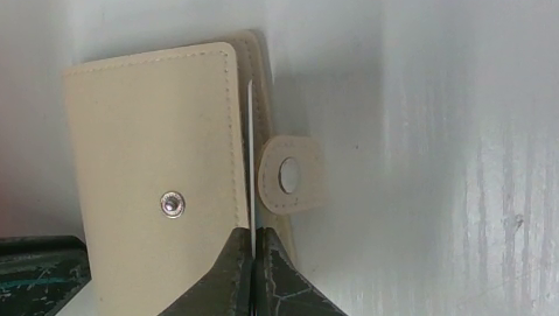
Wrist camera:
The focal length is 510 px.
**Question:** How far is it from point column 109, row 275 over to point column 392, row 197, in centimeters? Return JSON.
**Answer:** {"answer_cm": 10.4}

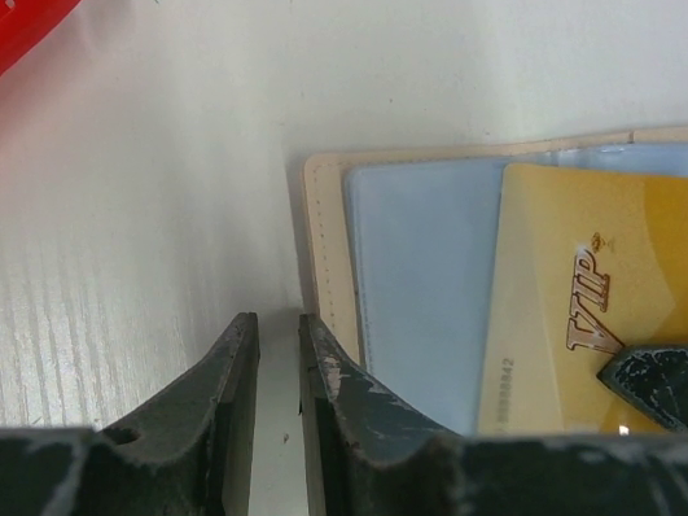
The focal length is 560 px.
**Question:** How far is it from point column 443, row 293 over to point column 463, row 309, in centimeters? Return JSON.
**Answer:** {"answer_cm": 0.7}

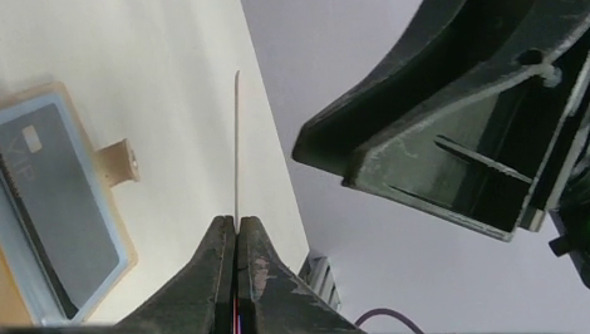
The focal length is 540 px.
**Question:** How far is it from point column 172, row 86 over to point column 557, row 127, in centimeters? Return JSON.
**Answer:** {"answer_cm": 27.4}

